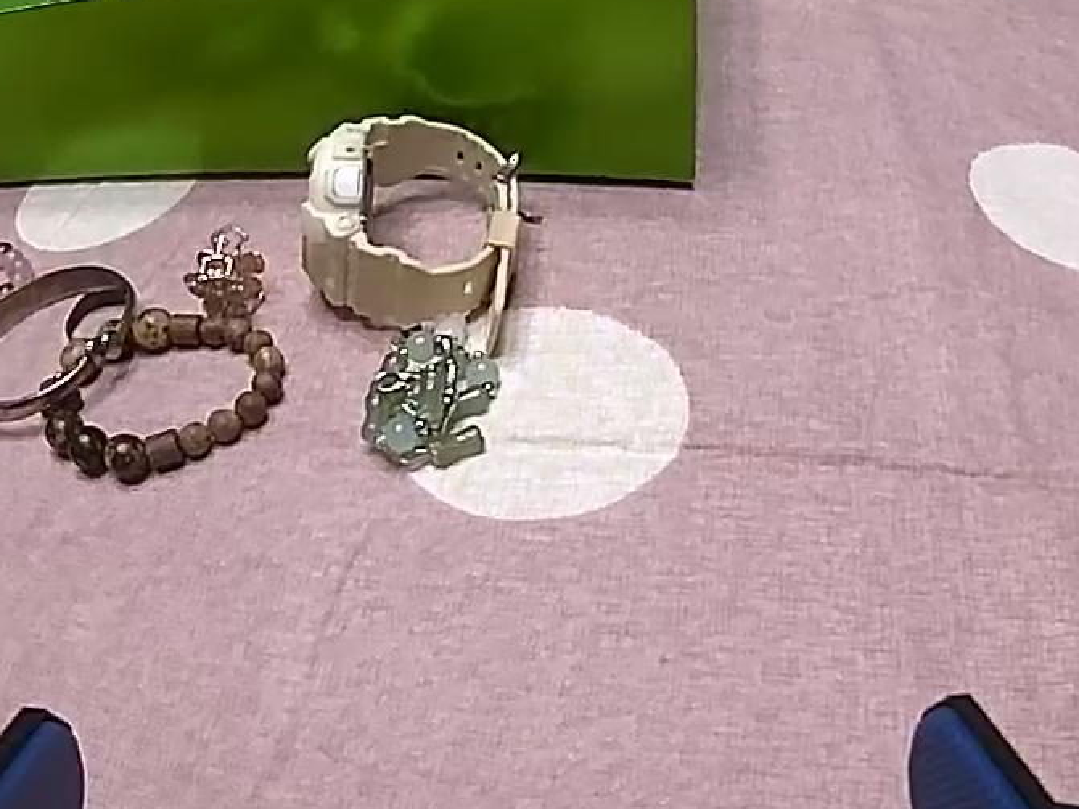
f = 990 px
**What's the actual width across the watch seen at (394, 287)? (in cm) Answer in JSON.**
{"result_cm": 5.5}

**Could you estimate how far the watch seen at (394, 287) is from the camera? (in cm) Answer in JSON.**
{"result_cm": 25.5}

